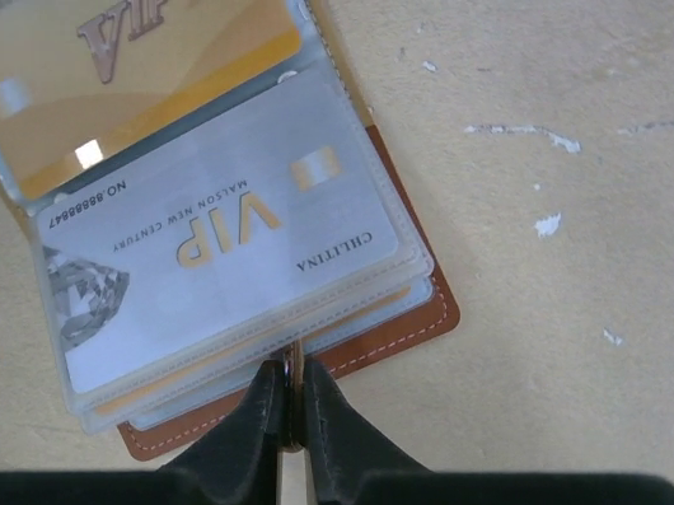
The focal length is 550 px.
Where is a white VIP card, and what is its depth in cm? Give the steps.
Pixel: (234, 223)
Edge pixels: (50, 317), (370, 158)
Span in pixels = √((370 - 50)² + (317 - 158)²) = 357 px
True span ≈ 8.9 cm
Depth = focal length · true span / span in pixels = 550 · 8.9 / 357 = 13.7 cm
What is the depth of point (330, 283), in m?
0.131
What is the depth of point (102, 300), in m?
0.139
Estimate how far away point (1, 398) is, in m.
0.174
